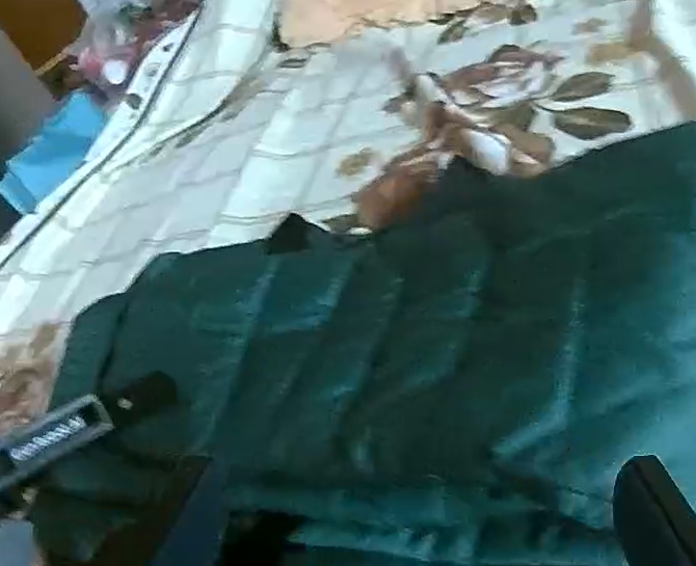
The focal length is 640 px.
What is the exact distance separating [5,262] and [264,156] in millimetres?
471

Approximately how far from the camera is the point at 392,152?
0.547 m

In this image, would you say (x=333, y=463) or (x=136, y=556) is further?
(x=333, y=463)

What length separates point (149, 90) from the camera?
1.051 m

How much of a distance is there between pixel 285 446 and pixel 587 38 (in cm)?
46.2

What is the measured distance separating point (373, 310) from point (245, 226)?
0.985 feet

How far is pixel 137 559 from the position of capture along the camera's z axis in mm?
82

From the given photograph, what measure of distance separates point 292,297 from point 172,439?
0.101 m

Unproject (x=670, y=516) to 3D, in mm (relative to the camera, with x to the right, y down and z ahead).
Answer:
(50, 37, 86)

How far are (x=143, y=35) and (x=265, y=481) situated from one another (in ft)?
3.774

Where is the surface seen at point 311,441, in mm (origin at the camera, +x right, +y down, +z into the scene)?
(-16, 68, 270)

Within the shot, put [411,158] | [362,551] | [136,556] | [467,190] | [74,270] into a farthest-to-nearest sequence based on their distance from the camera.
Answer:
1. [74,270]
2. [411,158]
3. [467,190]
4. [362,551]
5. [136,556]

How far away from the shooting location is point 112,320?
17.86 inches

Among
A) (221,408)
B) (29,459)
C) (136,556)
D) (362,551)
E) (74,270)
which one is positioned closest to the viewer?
(136,556)

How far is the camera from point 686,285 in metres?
0.206

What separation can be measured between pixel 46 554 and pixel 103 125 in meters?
0.971

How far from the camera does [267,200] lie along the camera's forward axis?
597mm

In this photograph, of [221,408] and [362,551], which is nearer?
[362,551]

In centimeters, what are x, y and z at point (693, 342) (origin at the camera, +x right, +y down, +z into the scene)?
(11.8, 2.0, 19.6)

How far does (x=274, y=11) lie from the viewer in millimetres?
1059

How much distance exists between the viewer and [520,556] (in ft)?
0.750

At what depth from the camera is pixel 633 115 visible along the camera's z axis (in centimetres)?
42.0
